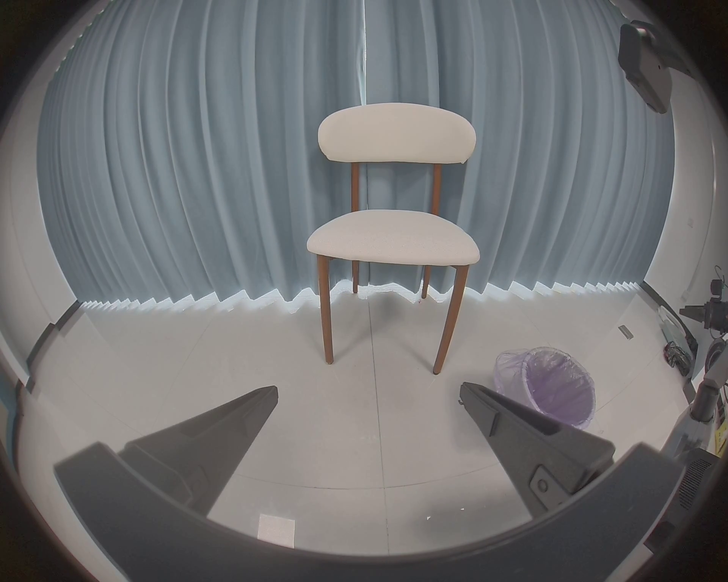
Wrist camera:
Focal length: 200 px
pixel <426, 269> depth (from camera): 862 millimeters.
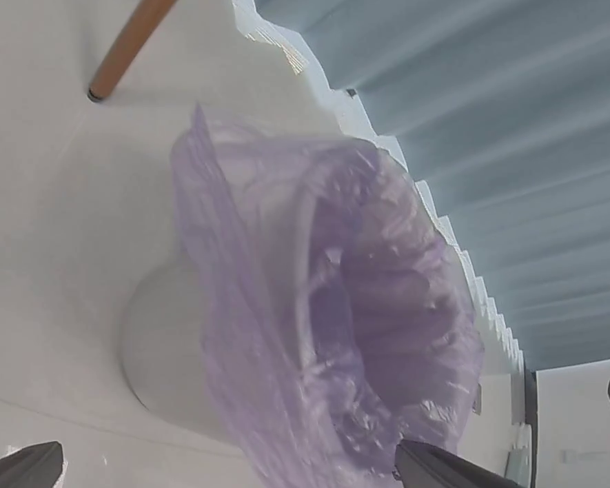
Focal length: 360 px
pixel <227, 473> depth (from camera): 355 millimeters.
